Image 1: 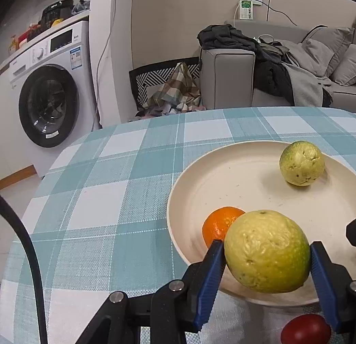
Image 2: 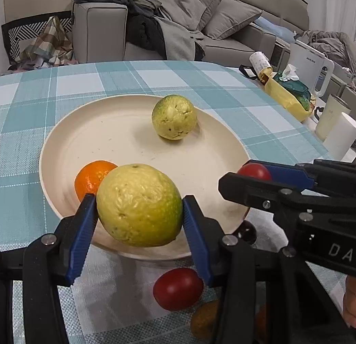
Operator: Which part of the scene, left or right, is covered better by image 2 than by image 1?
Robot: right
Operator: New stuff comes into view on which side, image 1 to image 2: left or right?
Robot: right
